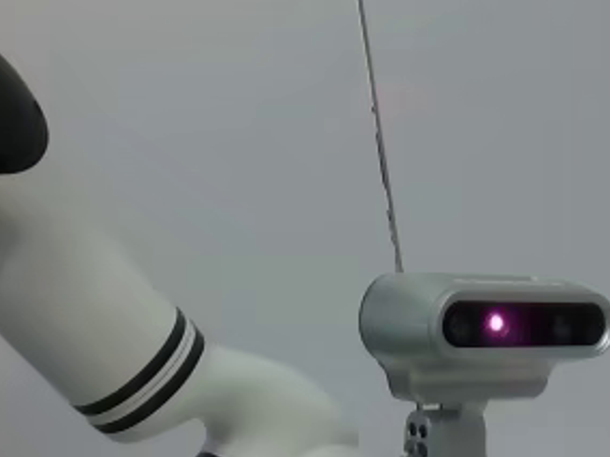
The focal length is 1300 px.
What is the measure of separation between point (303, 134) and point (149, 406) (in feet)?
1.073

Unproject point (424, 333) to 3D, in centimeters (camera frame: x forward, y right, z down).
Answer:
(51.2, 4.7, 4.2)

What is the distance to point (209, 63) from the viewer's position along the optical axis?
85.6 centimetres

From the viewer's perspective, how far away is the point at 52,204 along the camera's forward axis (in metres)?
0.548

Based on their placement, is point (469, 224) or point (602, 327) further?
point (469, 224)

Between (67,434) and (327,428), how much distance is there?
0.997 feet

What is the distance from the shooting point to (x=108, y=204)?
2.810 feet

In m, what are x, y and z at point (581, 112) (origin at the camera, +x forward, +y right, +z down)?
(0.876, 0.188, -0.079)

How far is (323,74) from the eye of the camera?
86.1 cm

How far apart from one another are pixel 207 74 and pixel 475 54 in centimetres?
17.9

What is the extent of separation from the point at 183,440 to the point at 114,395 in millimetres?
305

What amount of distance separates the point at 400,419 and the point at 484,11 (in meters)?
0.282

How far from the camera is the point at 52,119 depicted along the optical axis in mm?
852

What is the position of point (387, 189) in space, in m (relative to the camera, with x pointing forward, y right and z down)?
(0.869, 0.055, -0.026)

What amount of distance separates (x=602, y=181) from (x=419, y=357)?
40.2 cm

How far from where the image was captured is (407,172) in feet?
2.849

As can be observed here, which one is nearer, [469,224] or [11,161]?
[11,161]

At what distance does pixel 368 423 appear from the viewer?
34.46 inches

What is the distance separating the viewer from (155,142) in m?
0.857

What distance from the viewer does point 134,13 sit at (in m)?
0.851

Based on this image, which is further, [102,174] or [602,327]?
[102,174]
